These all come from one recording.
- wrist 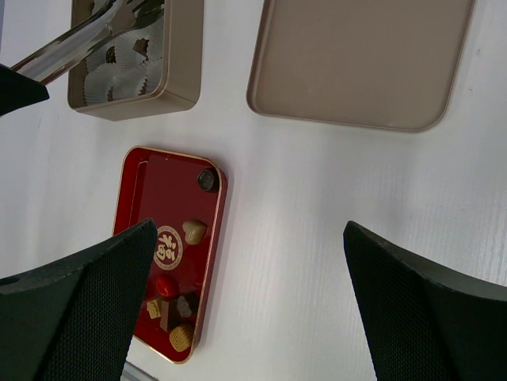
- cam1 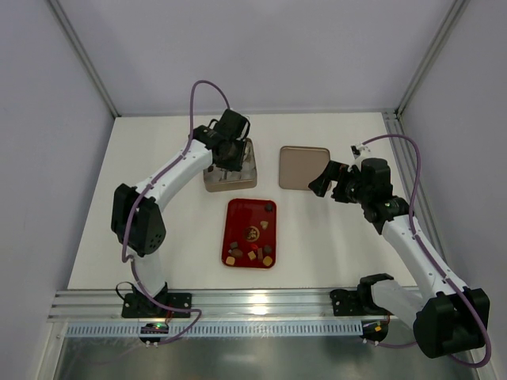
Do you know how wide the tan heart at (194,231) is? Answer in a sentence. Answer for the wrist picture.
Edge to edge, the tan heart at (194,231) spans 24 mm.
